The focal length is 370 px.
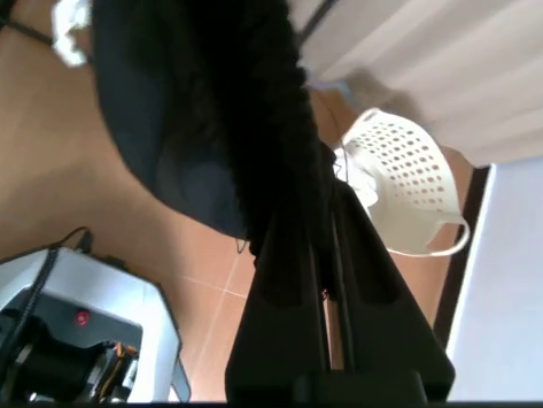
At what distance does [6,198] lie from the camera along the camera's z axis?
1051 millimetres

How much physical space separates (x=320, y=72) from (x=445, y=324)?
102.0cm

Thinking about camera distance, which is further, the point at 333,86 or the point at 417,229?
the point at 333,86

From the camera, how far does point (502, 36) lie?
84.7cm

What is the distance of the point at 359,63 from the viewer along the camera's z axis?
1180 mm

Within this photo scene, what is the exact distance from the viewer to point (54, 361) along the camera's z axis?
0.86 metres

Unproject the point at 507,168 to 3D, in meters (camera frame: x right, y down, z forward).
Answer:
(0.893, -0.134, 1.361)

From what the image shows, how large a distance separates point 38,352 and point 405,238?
100.3 centimetres

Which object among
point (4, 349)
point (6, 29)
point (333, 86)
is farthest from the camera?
point (333, 86)

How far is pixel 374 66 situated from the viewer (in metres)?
1.17

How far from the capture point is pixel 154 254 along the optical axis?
1154mm

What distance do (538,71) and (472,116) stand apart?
0.31m

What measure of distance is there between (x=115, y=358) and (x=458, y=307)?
3.773ft

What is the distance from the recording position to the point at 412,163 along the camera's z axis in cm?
119.1

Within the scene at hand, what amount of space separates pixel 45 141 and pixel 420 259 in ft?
4.38

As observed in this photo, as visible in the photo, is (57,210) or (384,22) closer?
(384,22)

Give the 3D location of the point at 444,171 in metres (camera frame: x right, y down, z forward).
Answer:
(0.524, -0.097, 1.099)

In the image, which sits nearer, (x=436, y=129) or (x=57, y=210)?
(x=57, y=210)

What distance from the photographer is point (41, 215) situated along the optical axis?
42.25 inches

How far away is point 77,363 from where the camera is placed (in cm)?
88.2

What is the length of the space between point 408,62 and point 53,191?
108.1 cm

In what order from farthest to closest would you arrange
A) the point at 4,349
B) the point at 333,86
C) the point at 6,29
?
the point at 333,86
the point at 6,29
the point at 4,349

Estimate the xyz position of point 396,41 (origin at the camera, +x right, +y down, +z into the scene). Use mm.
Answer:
(357, -460, 1043)
